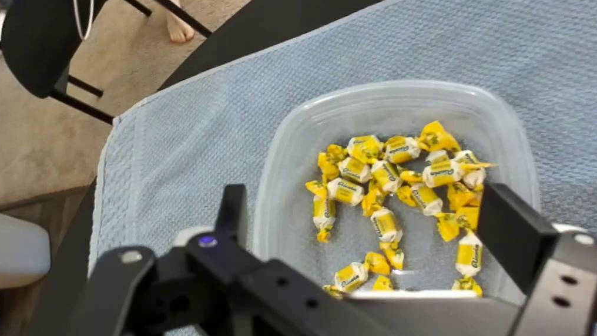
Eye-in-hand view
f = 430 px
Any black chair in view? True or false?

True

